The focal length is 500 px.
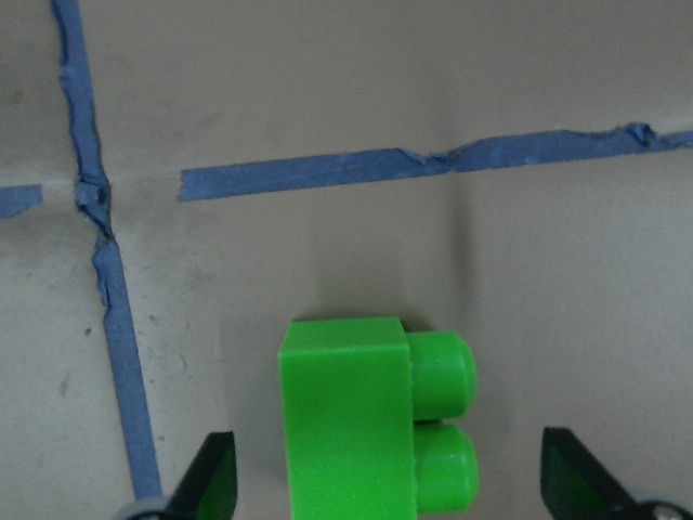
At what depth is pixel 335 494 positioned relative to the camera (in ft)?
0.485

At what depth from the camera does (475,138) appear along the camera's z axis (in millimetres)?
163

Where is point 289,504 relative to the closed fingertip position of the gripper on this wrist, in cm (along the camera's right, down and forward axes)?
(-3.3, 3.2, 2.4)

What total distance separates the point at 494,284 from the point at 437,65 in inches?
2.90

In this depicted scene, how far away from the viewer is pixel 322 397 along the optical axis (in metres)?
0.143

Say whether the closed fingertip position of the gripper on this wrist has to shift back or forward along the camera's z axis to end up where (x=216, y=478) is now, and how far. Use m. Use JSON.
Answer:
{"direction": "back", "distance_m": 0.035}

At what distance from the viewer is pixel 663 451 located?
0.181 meters

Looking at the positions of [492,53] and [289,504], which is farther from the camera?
[289,504]

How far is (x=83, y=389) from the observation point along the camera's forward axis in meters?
0.177

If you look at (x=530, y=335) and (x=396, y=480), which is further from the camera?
(x=530, y=335)

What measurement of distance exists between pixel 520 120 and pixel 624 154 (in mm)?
36

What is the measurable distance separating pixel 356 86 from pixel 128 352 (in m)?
0.119

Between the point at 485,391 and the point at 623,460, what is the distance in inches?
2.28

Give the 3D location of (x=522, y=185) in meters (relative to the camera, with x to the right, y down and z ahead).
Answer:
(0.057, -0.024, 0.165)

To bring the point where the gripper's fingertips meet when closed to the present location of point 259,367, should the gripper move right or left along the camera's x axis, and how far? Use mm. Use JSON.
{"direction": "left", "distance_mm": 43}

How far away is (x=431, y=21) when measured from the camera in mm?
157

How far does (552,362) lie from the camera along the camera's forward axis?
17.5 cm

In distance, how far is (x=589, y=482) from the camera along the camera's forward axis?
0.115 meters

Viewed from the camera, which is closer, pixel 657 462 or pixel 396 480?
pixel 396 480

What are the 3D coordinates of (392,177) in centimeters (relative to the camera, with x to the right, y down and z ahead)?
(1.4, -2.7, 16.5)

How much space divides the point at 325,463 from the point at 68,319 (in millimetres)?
101

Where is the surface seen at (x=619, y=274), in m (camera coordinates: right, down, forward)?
(0.092, 0.005, 0.170)

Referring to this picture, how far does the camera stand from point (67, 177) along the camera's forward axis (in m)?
0.165

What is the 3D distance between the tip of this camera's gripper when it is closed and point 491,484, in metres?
0.052
